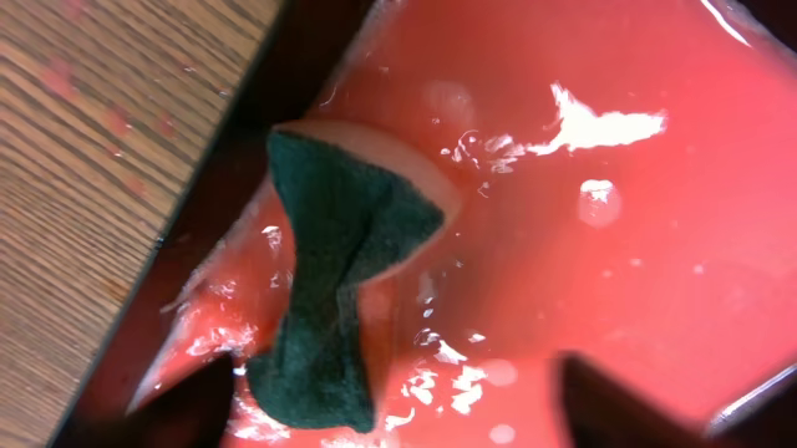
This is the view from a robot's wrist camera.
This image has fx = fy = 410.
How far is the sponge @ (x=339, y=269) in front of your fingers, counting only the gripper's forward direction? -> 2.3 centimetres
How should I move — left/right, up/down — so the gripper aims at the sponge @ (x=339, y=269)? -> Left 1.6 centimetres / up 1.3 centimetres
